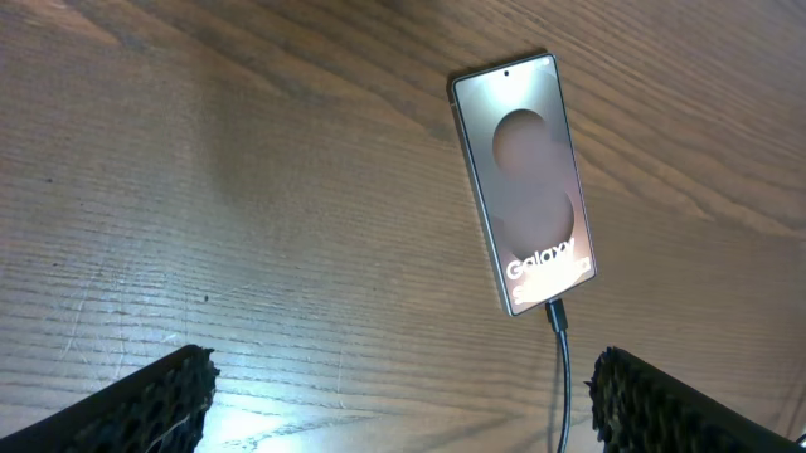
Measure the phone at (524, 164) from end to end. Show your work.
True size ≈ 15.9 cm
Edge pixels: (500, 67), (557, 296)
Apparent size = √((557 − 500)² + (296 − 67)²) = 236 px
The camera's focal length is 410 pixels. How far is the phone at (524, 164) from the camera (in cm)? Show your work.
Depth = focal length × true size / apparent size = 410 × 15.9 / 236 = 27.6 cm
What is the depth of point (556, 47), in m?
0.274
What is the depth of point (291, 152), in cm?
22.0
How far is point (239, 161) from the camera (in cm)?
21.1
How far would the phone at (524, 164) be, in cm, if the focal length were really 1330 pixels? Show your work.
Depth = focal length × true size / apparent size = 1330 × 15.9 / 236 = 89.6 cm
